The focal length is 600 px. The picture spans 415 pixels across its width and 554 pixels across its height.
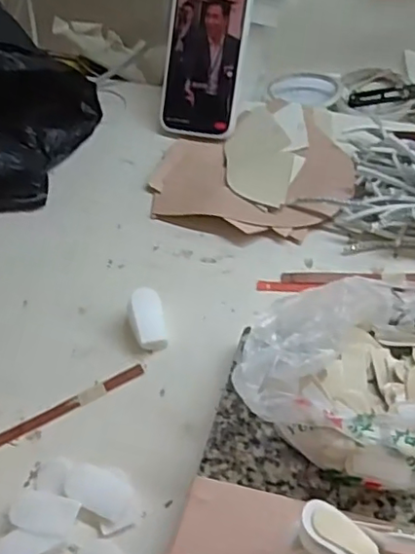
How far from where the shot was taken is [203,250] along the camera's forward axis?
532mm

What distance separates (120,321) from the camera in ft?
1.60

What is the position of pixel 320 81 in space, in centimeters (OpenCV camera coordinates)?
(13.1, -22.7, 69.7)

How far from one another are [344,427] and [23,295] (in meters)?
0.30

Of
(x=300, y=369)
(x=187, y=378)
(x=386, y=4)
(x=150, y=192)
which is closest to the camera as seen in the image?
(x=300, y=369)

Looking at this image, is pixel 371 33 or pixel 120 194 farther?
pixel 371 33

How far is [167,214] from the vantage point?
0.56m

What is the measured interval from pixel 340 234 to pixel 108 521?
30.7 cm

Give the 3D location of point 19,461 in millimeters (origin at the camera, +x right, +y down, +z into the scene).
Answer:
(-127, 125, 414)

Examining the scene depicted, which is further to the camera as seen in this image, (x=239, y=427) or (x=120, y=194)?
(x=120, y=194)

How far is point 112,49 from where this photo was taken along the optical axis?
769 millimetres

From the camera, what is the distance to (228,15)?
0.60 m

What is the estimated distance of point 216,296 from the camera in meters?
0.49

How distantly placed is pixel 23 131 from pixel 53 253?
0.505ft

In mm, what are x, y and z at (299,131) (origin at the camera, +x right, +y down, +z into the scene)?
(93, -146, 604)

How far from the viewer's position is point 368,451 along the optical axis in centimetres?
34.2

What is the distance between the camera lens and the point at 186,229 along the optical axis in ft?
1.81

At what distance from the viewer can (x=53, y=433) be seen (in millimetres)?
427

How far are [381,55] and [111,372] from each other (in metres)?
0.50

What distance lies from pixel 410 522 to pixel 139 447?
18.0cm

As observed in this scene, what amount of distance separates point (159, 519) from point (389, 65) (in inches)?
22.67

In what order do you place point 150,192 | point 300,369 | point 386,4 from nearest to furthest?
point 300,369 → point 150,192 → point 386,4

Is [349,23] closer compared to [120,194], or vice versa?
[120,194]
